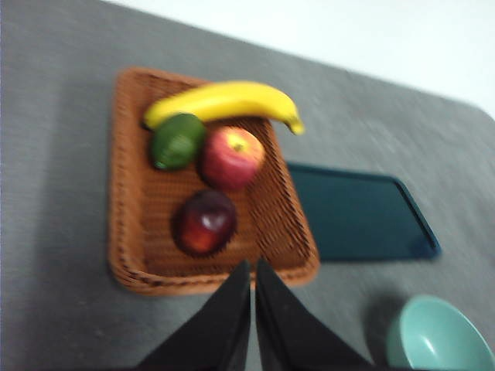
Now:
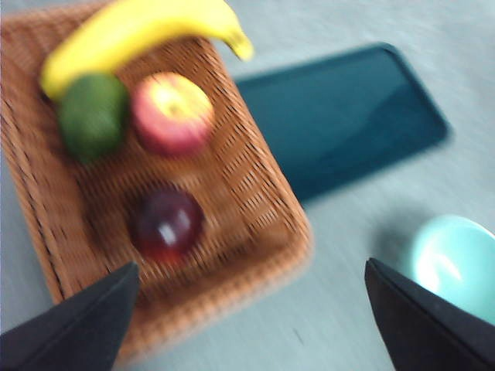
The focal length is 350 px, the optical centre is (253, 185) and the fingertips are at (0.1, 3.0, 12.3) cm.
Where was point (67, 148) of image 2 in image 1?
[152, 154]
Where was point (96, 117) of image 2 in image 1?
[182, 138]
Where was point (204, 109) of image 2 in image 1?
[259, 155]
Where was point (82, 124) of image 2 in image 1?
[171, 139]
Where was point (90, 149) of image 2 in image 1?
[169, 158]
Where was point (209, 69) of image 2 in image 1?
[266, 139]
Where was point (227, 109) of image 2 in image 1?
[272, 167]
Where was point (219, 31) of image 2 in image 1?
[282, 114]
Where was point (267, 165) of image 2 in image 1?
[295, 207]
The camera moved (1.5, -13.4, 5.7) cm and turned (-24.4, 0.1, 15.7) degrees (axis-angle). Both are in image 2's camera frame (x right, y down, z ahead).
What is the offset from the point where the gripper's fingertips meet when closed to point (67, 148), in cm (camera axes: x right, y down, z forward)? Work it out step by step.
Same point in image 1: (152, 154)
Lens distortion: small
With the camera's turn undone = (152, 154) rotated by (24.4, -0.1, -15.7) degrees = (112, 24)
Disparity in y = 24 - 148 = -124 px
Pixels from centre = 24 - 185 = -161 px
Depth = (focal length × move down - pixels from centre × move ahead) / disparity = (350 × (-13.4) - (-161) × 5.7) / (-124) = (-4690 - (-917.7)) / (-124) = -3772.3 / (-124) = 30.4 cm
Right of the camera ≈ -16.0 cm
Down from the camera ≈ -3.3 cm
From the fingertips = (right, down, depth) - fingertips = (-16.0, -3.3, 30.4) - (0.1, 3.0, 12.3) = (-16.1, -6.3, 18.1) cm
Is that point where the fingertips would close? no
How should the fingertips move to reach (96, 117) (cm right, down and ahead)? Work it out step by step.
Same point in image 1: (182, 138)
Lens distortion: small
With the camera's turn undone = (182, 138) rotated by (24.4, -0.1, -15.7) degrees = (136, -5)
Disparity in y = -5 - 117 = -122 px
Pixels from centre = -5 - 185 = -190 px
Depth = (focal length × move down - pixels from centre × move ahead) / disparity = (350 × (-13.4) - (-190) × 5.7) / (-122) = (-4690 - (-1083)) / (-122) = -3607 / (-122) = 29.6 cm
Right of the camera = (x - centre x) × depth / focal length = (96 - 253) × 29.6 / 350 = -13.3 cm
Down from the camera = (y - centre y) × depth / focal length = (117 - 185) × 29.6 / 350 = -5.8 cm
From the fingertips = (right, down, depth) - fingertips = (-13.3, -5.8, 29.6) - (0.1, 3.0, 12.3) = (-13.4, -8.8, 17.3) cm
Is that point where the fingertips would close? no
